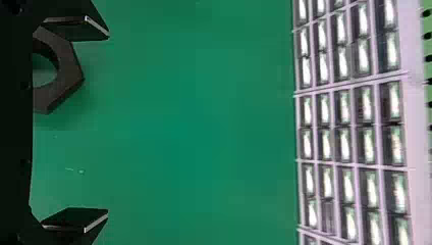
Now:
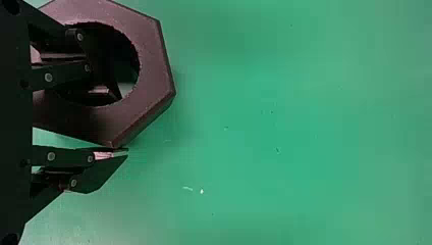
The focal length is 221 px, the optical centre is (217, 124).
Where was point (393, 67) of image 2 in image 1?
[238, 94]
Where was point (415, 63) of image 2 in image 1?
[253, 93]
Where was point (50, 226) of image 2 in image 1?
out of view
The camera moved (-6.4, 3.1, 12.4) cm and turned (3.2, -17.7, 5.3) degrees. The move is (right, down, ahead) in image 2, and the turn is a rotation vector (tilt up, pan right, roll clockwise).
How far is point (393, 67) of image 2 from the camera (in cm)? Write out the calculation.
Same point in image 1: (238, 94)
Lens distortion: small
Corrected for the turn = (238, 94) rotated by (-3.2, 17.7, -5.3) degrees = (308, 99)
Shift in x = 308 − 393 = -85 px
Pixels from centre = 308 − 217 = 91 px
Depth = (focal length × move right − pixels from centre × move ahead) / shift = (221 × (-6.4) − 91 × 12.4) / (-85) = (-1414.4 − 1128.4) / (-85) = -2542.8 / (-85) = 29.9 cm
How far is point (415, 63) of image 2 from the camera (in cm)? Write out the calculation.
Same point in image 1: (253, 93)
Lens distortion: small
Corrected for the turn = (253, 93) rotated by (-3.2, 17.7, -5.3) degrees = (326, 96)
Shift in x = 326 − 415 = -89 px
Pixels from centre = 326 − 217 = 109 px
Depth = (focal length × move right − pixels from centre × move ahead) / shift = (221 × (-6.4) − 109 × 12.4) / (-89) = (-1414.4 − 1351.6) / (-89) = -2766 / (-89) = 31.1 cm
